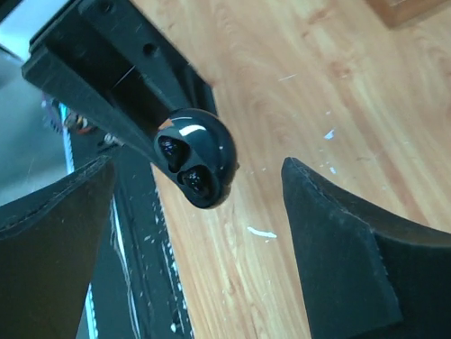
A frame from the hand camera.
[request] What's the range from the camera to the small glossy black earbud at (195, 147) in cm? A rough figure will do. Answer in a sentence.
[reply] The estimated depth of the small glossy black earbud at (195, 147) from the camera is 16 cm.
